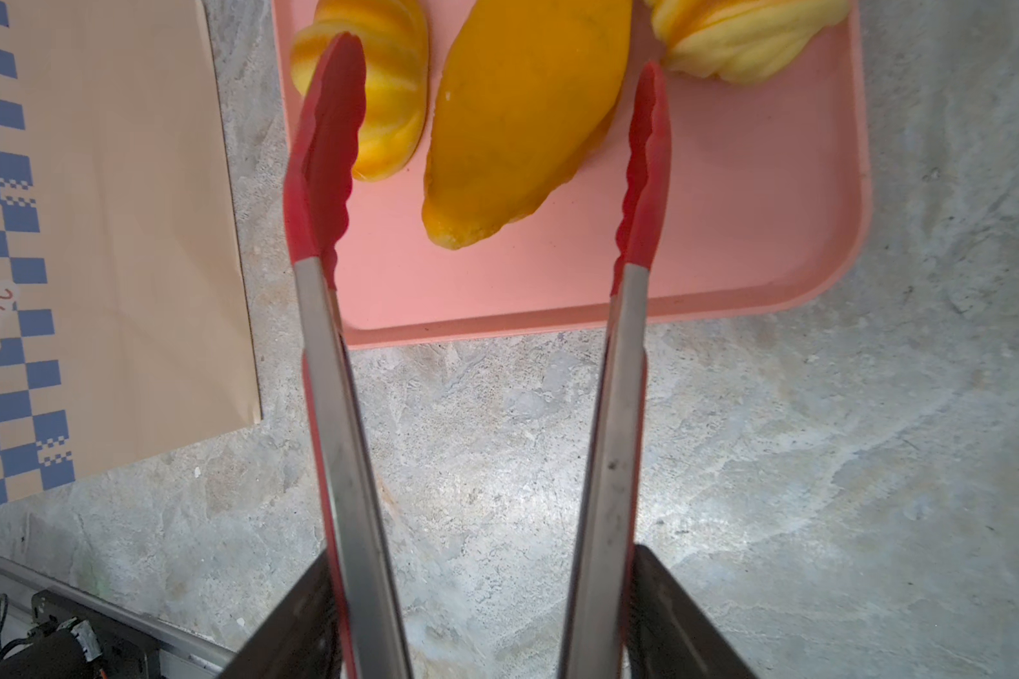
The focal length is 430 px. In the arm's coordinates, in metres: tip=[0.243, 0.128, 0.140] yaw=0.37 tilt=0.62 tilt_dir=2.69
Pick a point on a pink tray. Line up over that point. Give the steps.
Pink tray: pixel (770, 188)
Spot straight below the gripper: (477, 572)
Offset right in the image ≈ 0.069 m
Offset up in the image ≈ 0.098 m
Image right, in the arm's axes = (cos(yaw), sin(yaw)) = (cos(0.37), sin(0.37)) = (0.932, 0.362)
Image up, in the arm's axes = (-sin(yaw), cos(yaw)) = (-0.362, 0.932)
Move = offset right * image right + offset up * image up = 0.069 * (0.932, 0.362) + 0.098 * (-0.362, 0.932) = (0.029, 0.116) m
New position = tip + move = (0.243, 0.128) + (0.029, 0.116) = (0.272, 0.244) m
Length of the move = sqrt(0.029^2 + 0.116^2) = 0.120 m
Lined up to begin with (within 0.02 m)? 0.120 >= 0.02, so no
